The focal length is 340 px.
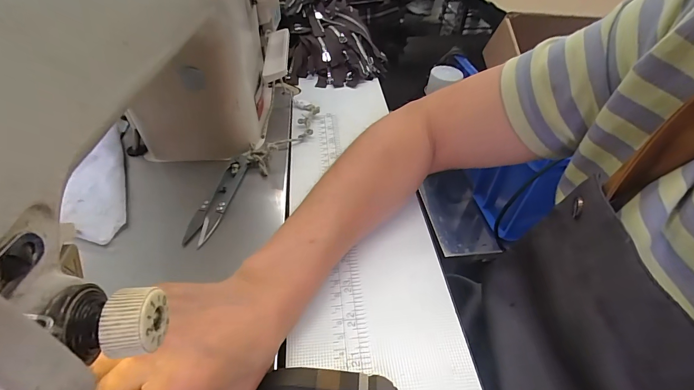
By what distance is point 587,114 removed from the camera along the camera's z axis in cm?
21.9

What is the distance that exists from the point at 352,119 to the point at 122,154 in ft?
0.82

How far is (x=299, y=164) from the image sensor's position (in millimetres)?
349

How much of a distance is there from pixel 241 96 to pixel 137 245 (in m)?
0.16

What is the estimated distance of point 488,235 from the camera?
616 mm

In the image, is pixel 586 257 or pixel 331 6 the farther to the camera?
pixel 331 6

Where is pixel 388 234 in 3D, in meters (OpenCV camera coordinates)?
(0.035, 0.033, 0.283)

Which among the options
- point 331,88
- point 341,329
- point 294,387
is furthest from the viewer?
point 331,88

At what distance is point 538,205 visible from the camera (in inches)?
24.00

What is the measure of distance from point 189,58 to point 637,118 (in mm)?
307

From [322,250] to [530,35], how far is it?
618 millimetres

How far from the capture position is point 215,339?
16.2 cm

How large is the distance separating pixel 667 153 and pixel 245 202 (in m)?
0.29

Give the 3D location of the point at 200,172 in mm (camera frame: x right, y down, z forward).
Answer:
(-145, -23, 333)

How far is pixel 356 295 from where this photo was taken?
0.805ft

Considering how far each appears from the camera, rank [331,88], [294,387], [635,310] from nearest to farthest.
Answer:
1. [635,310]
2. [294,387]
3. [331,88]

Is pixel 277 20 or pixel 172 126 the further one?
pixel 277 20

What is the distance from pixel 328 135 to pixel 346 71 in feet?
0.47

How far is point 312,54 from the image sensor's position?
0.47 m

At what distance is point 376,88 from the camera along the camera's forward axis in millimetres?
472

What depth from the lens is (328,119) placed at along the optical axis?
1.311 feet

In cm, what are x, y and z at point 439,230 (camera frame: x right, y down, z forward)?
(17.0, 6.4, 62.0)

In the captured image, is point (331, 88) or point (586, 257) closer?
point (586, 257)
